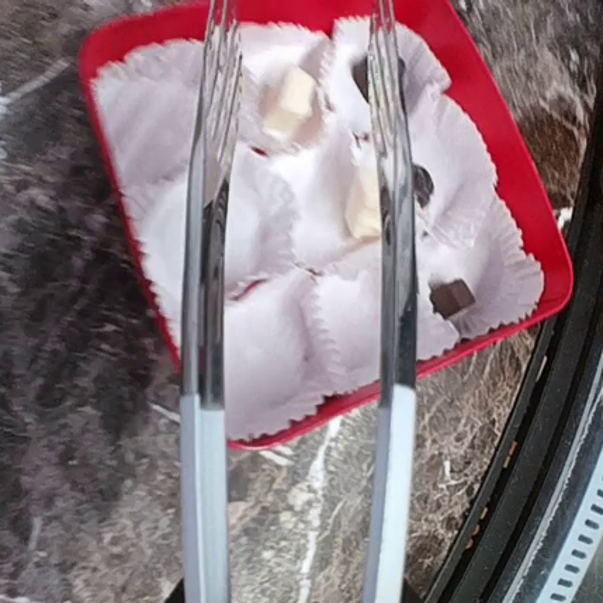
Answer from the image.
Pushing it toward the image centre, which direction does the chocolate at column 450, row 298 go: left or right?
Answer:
left
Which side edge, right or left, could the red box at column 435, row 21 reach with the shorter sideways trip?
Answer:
right
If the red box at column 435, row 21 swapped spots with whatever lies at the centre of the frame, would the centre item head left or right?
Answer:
right
